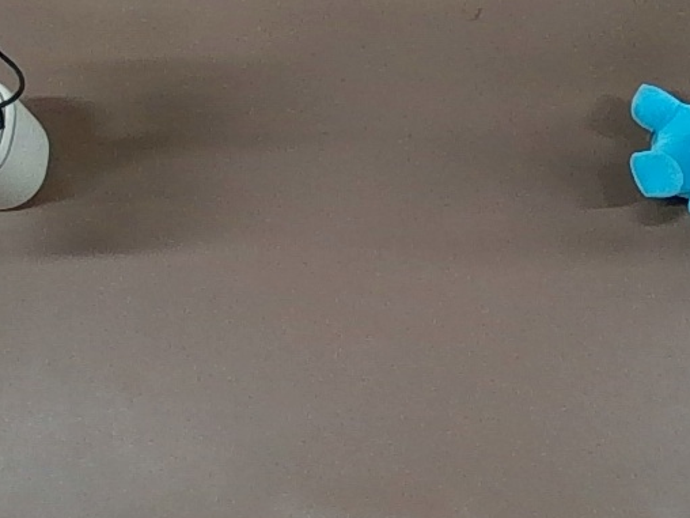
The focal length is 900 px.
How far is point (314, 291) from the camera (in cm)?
107.2
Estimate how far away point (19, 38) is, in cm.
119.8
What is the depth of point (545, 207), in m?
1.098
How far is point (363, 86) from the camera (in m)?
1.166
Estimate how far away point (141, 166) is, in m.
1.130
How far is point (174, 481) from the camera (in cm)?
100.0
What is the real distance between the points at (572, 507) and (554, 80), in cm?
51.1
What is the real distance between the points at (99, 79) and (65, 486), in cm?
49.6
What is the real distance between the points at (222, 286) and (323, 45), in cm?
33.9
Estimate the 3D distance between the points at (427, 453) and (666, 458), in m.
0.266
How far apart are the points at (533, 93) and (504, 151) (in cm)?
8.9
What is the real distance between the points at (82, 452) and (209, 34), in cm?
53.6
